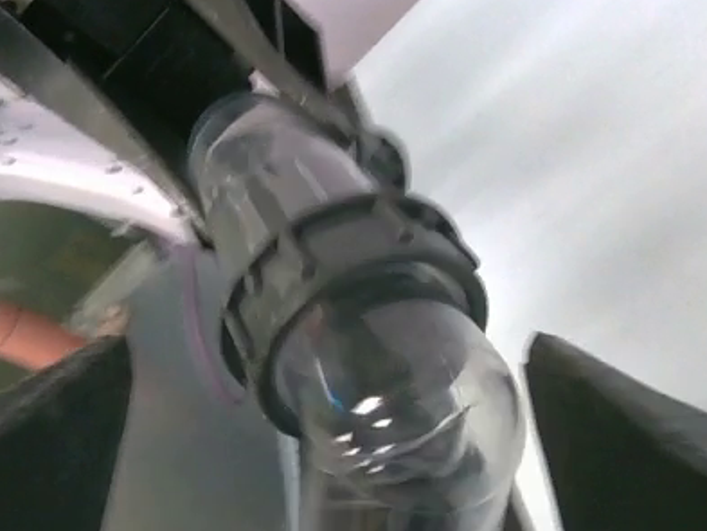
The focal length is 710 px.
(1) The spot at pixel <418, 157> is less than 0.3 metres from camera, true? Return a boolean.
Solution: False
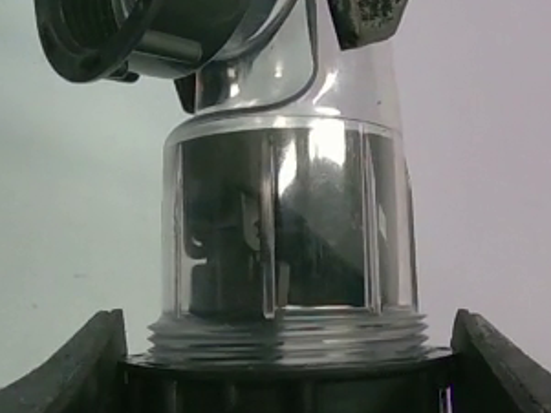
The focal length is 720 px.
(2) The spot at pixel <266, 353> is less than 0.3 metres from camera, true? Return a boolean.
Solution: True
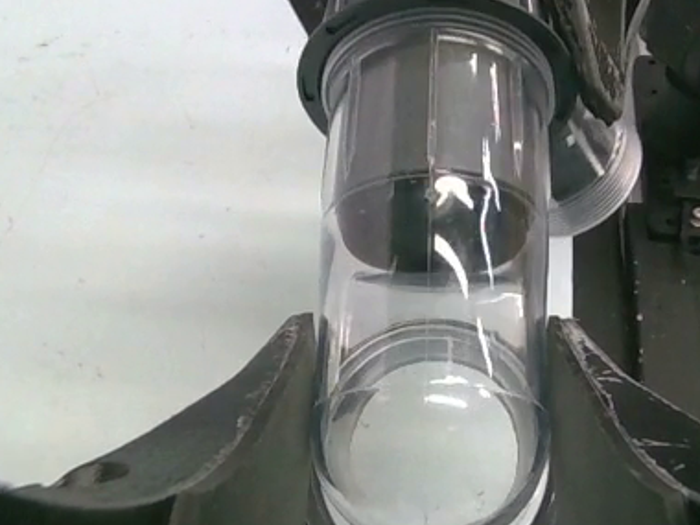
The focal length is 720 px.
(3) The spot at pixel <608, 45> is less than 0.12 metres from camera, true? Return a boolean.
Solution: False
